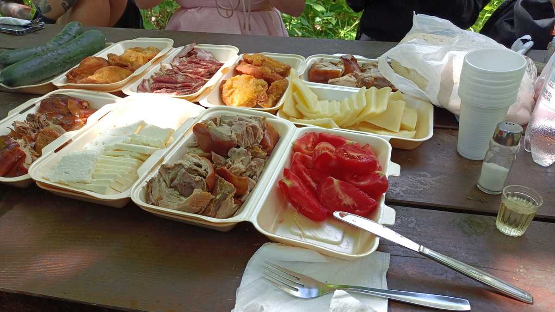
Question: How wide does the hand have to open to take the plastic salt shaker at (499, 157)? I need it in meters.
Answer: Roughly 0.034 meters.

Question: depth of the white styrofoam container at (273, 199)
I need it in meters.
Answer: Roughly 0.608 meters.

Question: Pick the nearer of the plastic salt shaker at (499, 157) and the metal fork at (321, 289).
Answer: It looks like the metal fork is nearer.

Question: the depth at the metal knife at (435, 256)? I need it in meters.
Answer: About 0.514 meters from the camera.

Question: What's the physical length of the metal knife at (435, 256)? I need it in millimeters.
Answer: Best guess, 226 millimeters.

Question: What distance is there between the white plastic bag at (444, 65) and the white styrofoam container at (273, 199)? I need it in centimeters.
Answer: Roughly 34.9 centimeters in a straight line.

